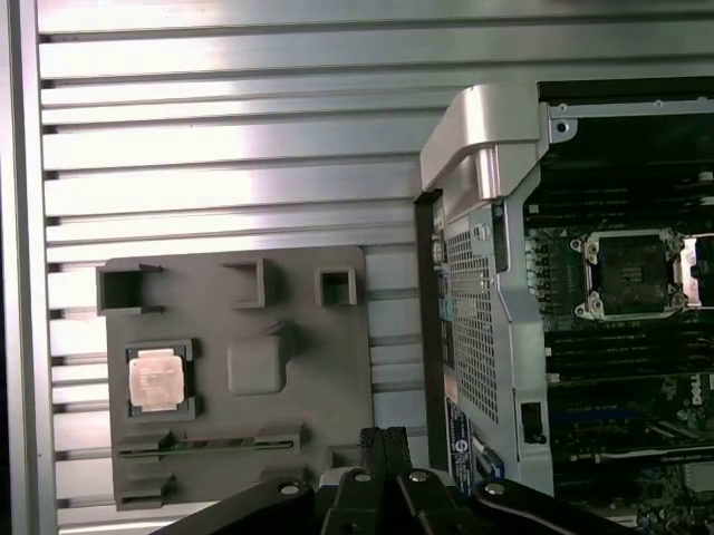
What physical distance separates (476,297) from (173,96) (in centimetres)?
30.8

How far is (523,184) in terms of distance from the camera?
231 mm

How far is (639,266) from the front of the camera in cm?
36.8

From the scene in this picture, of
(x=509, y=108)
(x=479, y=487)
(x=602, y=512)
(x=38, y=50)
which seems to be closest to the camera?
(x=479, y=487)

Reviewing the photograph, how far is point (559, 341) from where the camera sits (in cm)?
36.5

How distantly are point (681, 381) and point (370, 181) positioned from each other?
0.314 metres

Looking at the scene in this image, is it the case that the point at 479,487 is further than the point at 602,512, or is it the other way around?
the point at 602,512

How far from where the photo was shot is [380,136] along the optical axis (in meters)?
0.386

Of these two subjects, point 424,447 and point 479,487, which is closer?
point 479,487

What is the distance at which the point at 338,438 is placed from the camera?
372mm

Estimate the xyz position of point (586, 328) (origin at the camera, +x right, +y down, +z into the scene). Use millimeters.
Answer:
(193, 46, 367)

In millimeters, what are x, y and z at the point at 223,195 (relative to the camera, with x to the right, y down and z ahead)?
(-113, -67, 380)

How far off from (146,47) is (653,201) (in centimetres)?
45.5

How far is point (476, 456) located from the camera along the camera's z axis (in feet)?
1.128

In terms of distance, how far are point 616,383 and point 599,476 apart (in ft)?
0.253

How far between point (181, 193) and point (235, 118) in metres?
0.080

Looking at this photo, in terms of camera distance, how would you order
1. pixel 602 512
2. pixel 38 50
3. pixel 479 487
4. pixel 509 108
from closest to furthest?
pixel 479 487 → pixel 509 108 → pixel 602 512 → pixel 38 50

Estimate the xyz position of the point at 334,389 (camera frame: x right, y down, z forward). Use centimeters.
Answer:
(-1.8, 9.8, 37.2)

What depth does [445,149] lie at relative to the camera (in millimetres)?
256

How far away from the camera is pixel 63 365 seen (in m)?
0.373

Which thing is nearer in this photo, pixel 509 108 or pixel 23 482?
pixel 509 108

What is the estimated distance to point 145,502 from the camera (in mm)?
341

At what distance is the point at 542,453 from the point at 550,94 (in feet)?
0.578
